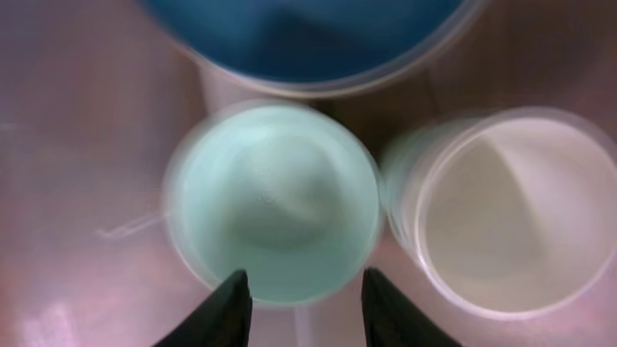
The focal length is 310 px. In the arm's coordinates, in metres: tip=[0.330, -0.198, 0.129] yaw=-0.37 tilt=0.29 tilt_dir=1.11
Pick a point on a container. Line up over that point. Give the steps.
Container: at (273, 198)
Where the gripper would land: (302, 187)
Gap right in the image ≈ -0.022 m
Gap up in the image ≈ -0.007 m
Image right, in the arm's axes = (cos(yaw), sin(yaw)) = (cos(-0.37), sin(-0.37)) = (0.932, -0.362)
Image up, in the arm's axes = (-sin(yaw), cos(yaw)) = (0.362, 0.932)
Move = gap right × image right + gap up × image up = -0.022 × (0.932, -0.362) + (-0.007) × (0.362, 0.932) = (-0.023, 0.001) m
Target = tip + move = (0.330, -0.198) + (-0.023, 0.001) = (0.307, -0.197) m
Distance to move = √((-0.023)² + 0.001²) = 0.023 m
Lined up already (within 0.02 m)? 0.023 ≥ 0.02, so no
